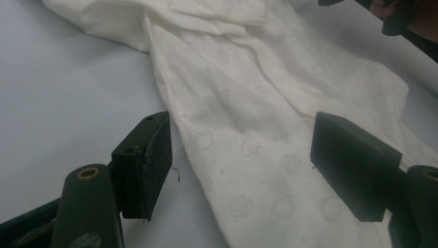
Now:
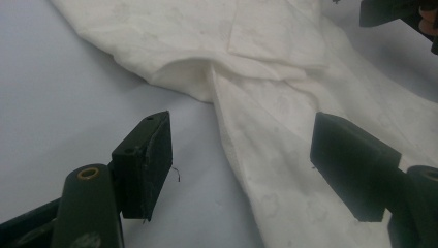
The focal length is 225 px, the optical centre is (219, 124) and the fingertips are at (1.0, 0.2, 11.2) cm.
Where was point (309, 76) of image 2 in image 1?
[248, 32]
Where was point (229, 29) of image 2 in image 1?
out of view
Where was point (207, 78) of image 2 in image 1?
[142, 26]
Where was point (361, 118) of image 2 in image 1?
[297, 69]
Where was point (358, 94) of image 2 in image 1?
[295, 47]
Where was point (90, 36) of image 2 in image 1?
out of view
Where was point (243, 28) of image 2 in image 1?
out of view
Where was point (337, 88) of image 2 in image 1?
[276, 43]
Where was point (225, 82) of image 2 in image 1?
[161, 30]
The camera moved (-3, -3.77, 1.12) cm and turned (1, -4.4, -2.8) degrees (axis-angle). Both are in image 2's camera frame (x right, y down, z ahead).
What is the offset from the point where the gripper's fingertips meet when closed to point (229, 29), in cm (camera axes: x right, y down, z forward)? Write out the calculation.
Match in image 1: out of view, so can't triangulate
Depth by eye ≈ 19.1 cm
Right of the camera = (x - centre x) · depth / focal length = (229 - 219) · 19.1 / 225 = 0.8 cm
Down from the camera = (y - centre y) · depth / focal length = (29 - 124) · 19.1 / 225 = -8.1 cm
From the fingertips = (right, down, depth) - fingertips = (0.8, -8.1, 19.1) - (1.0, 0.2, 11.2) = (-0.2, -8.3, 7.9) cm
Would closing now pinch that exact spot? no
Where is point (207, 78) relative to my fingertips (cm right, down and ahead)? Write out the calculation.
Match in image 1: (142, 26)
Lens distortion: small
Corrected for the turn = (142, 26) rotated by (-1, 4.4, 2.8) degrees = (166, 30)
Parallax in y = 30 - 78 = -48 px
Pixels from centre = 30 - 124 = -94 px
Depth = (focal length · move down - pixels from centre · move ahead) / parallax = (225 · (-3.77) - (-94) · 1.12) / (-48) = (-848.25 - (-105.28)) / (-48) = -742.97 / (-48) = 15.5 cm
Right of the camera = (x - centre x) · depth / focal length = (207 - 219) · 15.5 / 225 = -0.8 cm
Down from the camera = (y - centre y) · depth / focal length = (78 - 124) · 15.5 / 225 = -3.2 cm
From the fingertips = (right, down, depth) - fingertips = (-0.8, -3.2, 15.5) - (1.0, 0.2, 11.2) = (-1.8, -3.4, 4.3) cm
Would closing now pinch that exact spot? no
